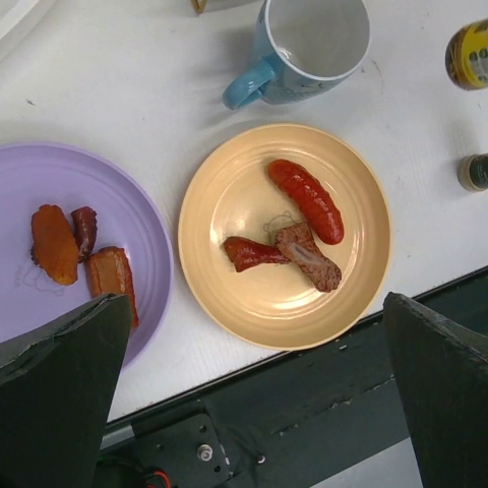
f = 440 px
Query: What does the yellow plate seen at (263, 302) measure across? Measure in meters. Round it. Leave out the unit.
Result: 0.20
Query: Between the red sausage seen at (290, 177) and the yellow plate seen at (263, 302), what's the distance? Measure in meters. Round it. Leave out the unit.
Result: 0.11
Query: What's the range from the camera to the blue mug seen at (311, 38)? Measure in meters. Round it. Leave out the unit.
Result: 0.37
